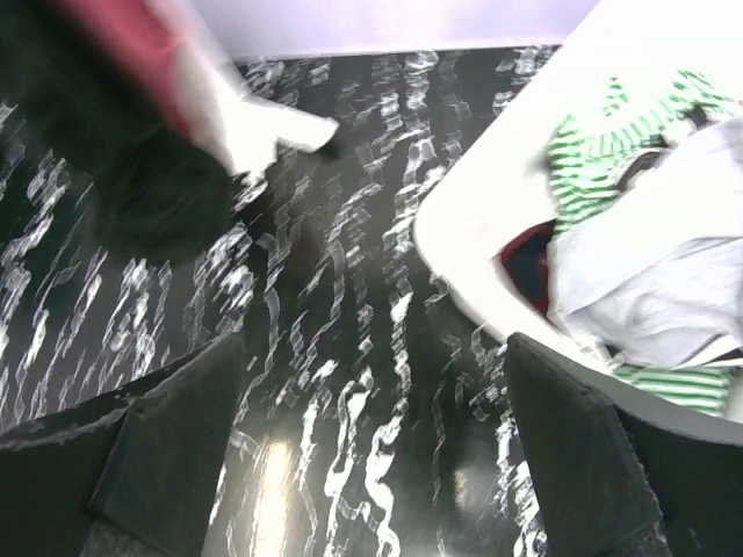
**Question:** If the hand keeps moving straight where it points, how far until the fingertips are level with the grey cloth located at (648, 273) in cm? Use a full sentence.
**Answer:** In the gripper's forward direction, the gap from the tips to the grey cloth located at (648, 273) measures 14.8 cm.

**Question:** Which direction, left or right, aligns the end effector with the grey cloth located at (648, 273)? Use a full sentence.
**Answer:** The grey cloth located at (648, 273) lies to the gripper's right.

